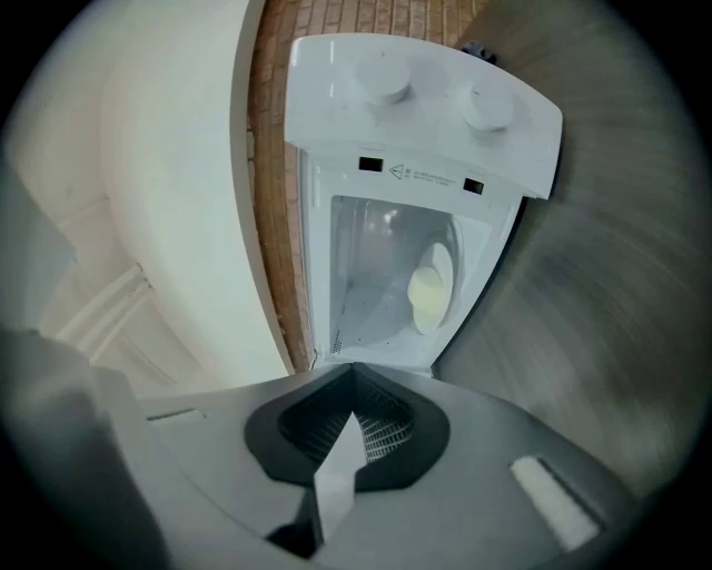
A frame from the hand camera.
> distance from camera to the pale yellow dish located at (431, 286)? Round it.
~25 cm
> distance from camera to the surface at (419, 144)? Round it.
~10 cm
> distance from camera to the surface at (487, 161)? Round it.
~10 cm
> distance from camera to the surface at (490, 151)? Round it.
~9 cm
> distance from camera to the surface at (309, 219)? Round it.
~17 cm
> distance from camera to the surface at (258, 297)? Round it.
~78 cm
